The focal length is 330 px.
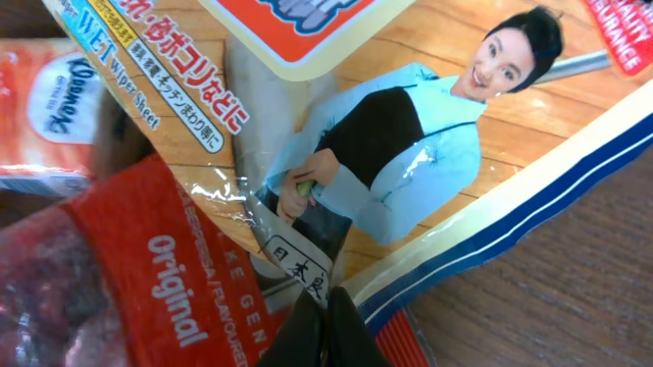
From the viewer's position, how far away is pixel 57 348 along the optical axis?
0.286 feet

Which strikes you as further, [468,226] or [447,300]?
[447,300]

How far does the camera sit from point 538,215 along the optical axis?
84mm

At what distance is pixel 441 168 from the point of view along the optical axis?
82 mm

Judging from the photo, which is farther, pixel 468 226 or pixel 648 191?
pixel 648 191

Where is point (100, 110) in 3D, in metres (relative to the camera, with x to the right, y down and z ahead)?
(-0.077, -0.025, 0.113)

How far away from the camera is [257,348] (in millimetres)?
86

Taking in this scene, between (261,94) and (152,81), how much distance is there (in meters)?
0.03

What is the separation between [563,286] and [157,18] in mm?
145

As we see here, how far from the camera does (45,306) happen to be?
0.293ft

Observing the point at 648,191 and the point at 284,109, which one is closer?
the point at 284,109

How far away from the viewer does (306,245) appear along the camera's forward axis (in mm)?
86

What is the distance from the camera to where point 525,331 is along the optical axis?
0.329 feet

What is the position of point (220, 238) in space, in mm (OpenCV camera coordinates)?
(-29, 15, 92)

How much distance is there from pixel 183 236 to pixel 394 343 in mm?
71

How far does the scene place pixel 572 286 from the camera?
101mm

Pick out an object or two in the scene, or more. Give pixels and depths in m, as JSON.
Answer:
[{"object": "wipes pack", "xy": [408, 153], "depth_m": 0.083}]
